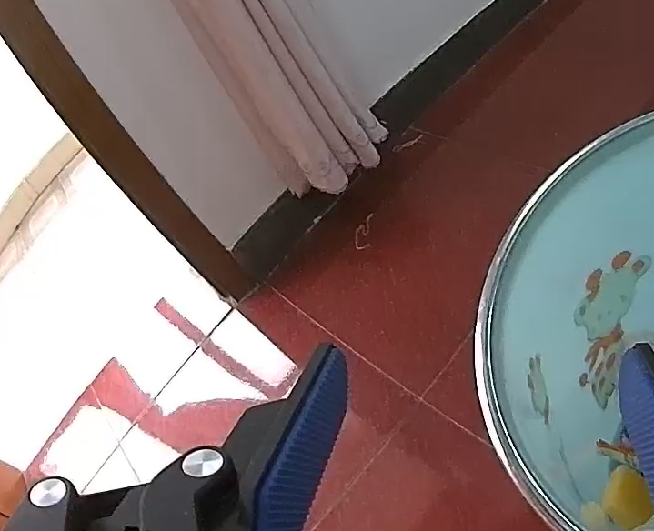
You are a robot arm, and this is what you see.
What distance is there between pixel (463, 395) and pixel (145, 97)? Measure in centimeters. No need to be exact. Leave out the unit.
Answer:
74
Order pixel (463, 395) and pixel (362, 11) by distance to the camera: which is closest?
Answer:
pixel (463, 395)
Compare the depth of pixel (182, 275) and pixel (295, 343). Which is farther?
Answer:
pixel (182, 275)
Out of pixel (145, 97) and pixel (541, 145), which is closer in?
Answer:
pixel (145, 97)
